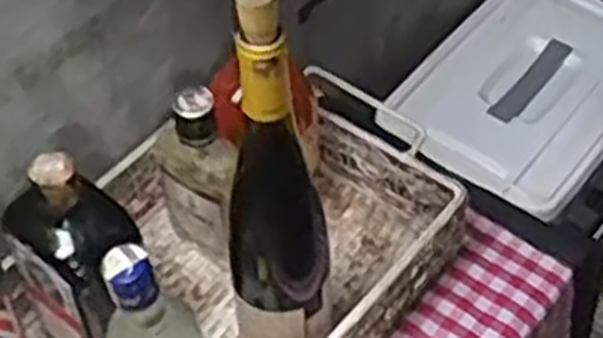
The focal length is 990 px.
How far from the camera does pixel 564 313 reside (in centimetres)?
87.2

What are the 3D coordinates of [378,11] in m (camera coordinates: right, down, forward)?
(0.096, -0.198, 1.242)

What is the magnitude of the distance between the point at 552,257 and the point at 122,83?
16.05 inches

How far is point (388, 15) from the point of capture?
1251 mm

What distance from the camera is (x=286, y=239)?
71.5cm

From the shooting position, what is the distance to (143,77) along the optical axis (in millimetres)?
879

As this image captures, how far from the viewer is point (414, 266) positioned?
81.7cm

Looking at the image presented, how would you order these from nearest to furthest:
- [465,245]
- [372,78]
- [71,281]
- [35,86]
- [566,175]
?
[71,281] → [35,86] → [465,245] → [566,175] → [372,78]

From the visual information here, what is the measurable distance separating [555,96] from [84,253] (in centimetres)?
73.1

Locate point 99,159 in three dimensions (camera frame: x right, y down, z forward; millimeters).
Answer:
(-176, -8, 890)

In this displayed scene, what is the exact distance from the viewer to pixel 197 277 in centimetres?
88.2

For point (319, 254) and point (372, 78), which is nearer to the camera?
point (319, 254)

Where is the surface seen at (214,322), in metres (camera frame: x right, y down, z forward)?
(-0.074, 0.132, 0.860)

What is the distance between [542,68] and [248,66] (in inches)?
30.32

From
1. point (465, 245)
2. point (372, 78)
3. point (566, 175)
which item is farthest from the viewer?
point (372, 78)

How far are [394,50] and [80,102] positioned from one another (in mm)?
567

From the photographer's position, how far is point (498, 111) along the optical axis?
120.3 cm

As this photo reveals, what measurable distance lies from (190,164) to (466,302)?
0.27 metres

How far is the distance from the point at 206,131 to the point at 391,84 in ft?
1.97

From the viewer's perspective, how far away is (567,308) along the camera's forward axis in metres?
0.88

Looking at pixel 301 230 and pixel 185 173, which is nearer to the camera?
pixel 301 230

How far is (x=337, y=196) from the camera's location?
0.94 metres

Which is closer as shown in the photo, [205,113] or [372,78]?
[205,113]
